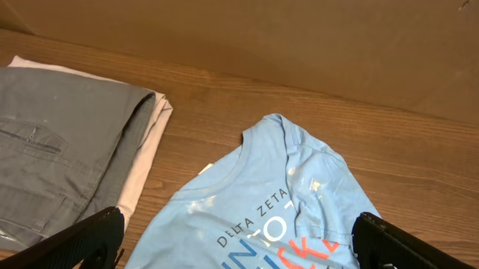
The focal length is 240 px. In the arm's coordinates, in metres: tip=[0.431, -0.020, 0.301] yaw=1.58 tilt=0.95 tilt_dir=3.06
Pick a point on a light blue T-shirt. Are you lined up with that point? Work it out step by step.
Light blue T-shirt: pixel (263, 214)
Going straight down, the gripper lands at: (213, 252)
Gap right in the image: about 0.079 m
Gap up in the image: about 0.058 m
Image right, in the arm's axes = (cos(yaw), sin(yaw)) = (cos(1.58), sin(1.58)) = (-0.009, 1.000)
Image up, in the arm's axes = (-sin(yaw), cos(yaw)) = (-1.000, -0.009)
Move = gap right * image right + gap up * image up = 0.079 * (-0.009, 1.000) + 0.058 * (-1.000, -0.009) = (-0.059, 0.078) m
Goal = tip + move = (0.431, -0.020) + (-0.059, 0.078) = (0.372, 0.058) m
Distance to move = sqrt((-0.059)^2 + 0.078^2) = 0.098 m
Lined up (within 0.02 m)? 0.098 >= 0.02, so no
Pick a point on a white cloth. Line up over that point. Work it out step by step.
White cloth: pixel (133, 185)
Going straight down, the gripper lands at: (213, 252)
Gap right in the image: about -0.132 m
Gap up in the image: about 0.094 m
Image right, in the arm's axes = (cos(yaw), sin(yaw)) = (cos(1.58), sin(1.58)) = (-0.009, 1.000)
Image up, in the arm's axes = (-sin(yaw), cos(yaw)) = (-1.000, -0.009)
Move = gap right * image right + gap up * image up = -0.132 * (-0.009, 1.000) + 0.094 * (-1.000, -0.009) = (-0.093, -0.133) m
Goal = tip + move = (0.431, -0.020) + (-0.093, -0.133) = (0.338, -0.153) m
Distance to move = sqrt((-0.093)^2 + (-0.133)^2) = 0.162 m
Lined up to begin with (within 0.02 m)? 0.162 >= 0.02, so no
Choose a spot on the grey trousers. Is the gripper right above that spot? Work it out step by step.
Grey trousers: pixel (73, 116)
Going straight down, the gripper lands at: (213, 252)
Gap right in the image: about -0.221 m
Gap up in the image: about 0.177 m
Image right, in the arm's axes = (cos(yaw), sin(yaw)) = (cos(1.58), sin(1.58)) = (-0.009, 1.000)
Image up, in the arm's axes = (-sin(yaw), cos(yaw)) = (-1.000, -0.009)
Move = gap right * image right + gap up * image up = -0.221 * (-0.009, 1.000) + 0.177 * (-1.000, -0.009) = (-0.175, -0.223) m
Goal = tip + move = (0.431, -0.020) + (-0.175, -0.223) = (0.256, -0.243) m
Distance to move = sqrt((-0.175)^2 + (-0.223)^2) = 0.283 m
Lined up (within 0.02 m)? 0.283 >= 0.02, so no
